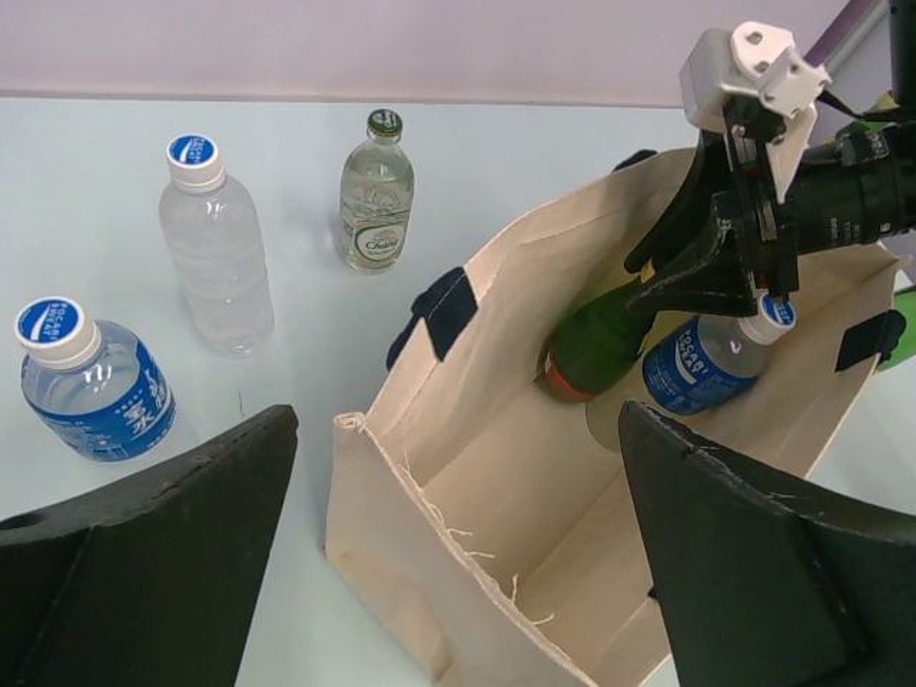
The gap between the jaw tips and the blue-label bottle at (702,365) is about 299 millimetres.
